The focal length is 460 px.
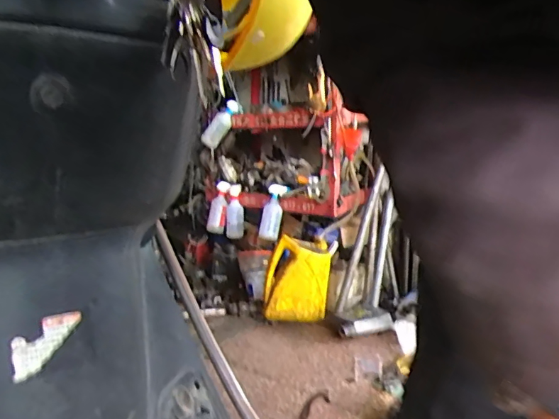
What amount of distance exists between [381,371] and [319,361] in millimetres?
186

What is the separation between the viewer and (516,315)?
0.544ft

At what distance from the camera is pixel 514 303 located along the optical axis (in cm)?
16.7

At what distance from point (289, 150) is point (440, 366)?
79.88 inches

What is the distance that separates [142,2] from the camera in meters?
0.402

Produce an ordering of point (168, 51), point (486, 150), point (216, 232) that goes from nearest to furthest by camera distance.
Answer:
point (486, 150) → point (168, 51) → point (216, 232)

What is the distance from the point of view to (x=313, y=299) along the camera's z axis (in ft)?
5.575

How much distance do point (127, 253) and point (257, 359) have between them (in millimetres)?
1017

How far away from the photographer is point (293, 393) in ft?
4.056

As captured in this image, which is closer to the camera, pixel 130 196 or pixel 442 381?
pixel 442 381

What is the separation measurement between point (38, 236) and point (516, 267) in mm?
389

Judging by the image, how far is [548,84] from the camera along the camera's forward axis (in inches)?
7.68

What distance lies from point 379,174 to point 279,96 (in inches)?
31.51

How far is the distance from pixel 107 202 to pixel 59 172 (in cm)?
6.8

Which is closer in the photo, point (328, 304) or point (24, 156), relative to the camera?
point (24, 156)

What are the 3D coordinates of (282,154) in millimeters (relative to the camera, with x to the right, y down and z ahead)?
(17, -291, 2400)

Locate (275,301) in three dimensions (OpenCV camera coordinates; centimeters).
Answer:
(-1.5, 34.1, 168.6)

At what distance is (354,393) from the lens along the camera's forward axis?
4.078 ft

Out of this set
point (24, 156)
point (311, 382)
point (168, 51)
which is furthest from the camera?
point (311, 382)

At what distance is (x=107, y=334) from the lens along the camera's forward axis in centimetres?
45.0

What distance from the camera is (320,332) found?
1.609 metres

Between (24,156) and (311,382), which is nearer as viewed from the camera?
(24,156)

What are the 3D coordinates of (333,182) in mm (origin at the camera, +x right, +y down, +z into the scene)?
(208, -105, 1779)
